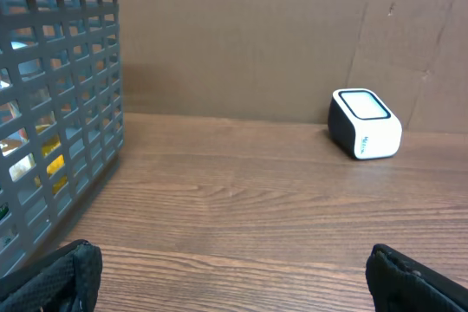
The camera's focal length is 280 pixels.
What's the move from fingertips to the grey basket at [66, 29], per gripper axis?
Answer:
Left by 14.7 cm; up by 6.4 cm; forward by 20.1 cm.
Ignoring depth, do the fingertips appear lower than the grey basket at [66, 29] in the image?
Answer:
Yes.
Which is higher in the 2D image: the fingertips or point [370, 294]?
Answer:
The fingertips.
